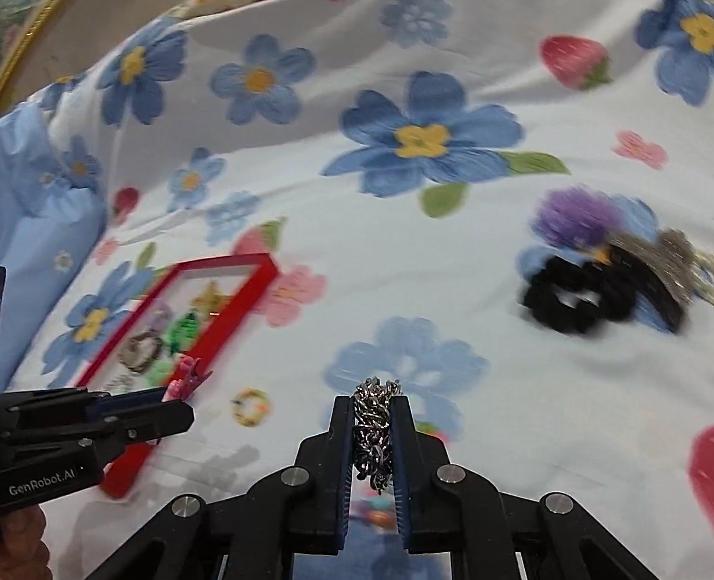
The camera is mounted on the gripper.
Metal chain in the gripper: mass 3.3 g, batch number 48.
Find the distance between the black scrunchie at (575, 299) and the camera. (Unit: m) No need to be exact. Close to 0.21 m.
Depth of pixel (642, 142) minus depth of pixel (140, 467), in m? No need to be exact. Roughly 0.11 m.
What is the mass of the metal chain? 3.3 g
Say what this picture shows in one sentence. A black gripper is holding a silver chain over a flower-patterned cloth with small accessories and a red-edged box on it.
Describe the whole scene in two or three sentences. A black gripper holds a bunched-up silver metal chain above a white cloth printed with blue flowers and strawberries. To the left is a red-edged box holding small colourful items, with a second black gripper in front of it. To the right are a black scrunchie, a fluffy purple pom-pom and some other accessories.
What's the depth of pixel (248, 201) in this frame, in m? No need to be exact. It's 0.53 m away.
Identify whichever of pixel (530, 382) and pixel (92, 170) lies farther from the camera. Pixel (92, 170) is further away.
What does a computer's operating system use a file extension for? To indicate the file's type
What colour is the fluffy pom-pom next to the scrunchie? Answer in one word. Purple
